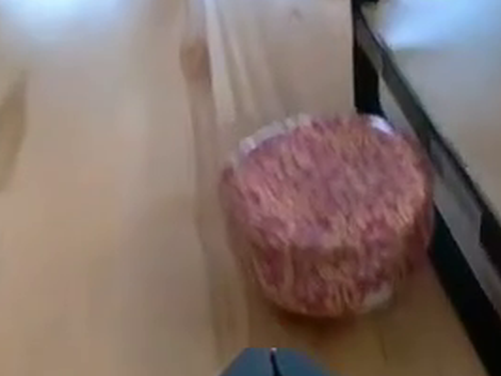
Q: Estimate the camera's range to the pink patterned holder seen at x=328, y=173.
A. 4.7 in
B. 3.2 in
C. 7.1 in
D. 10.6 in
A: C
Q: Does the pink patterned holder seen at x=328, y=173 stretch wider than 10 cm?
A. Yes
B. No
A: B
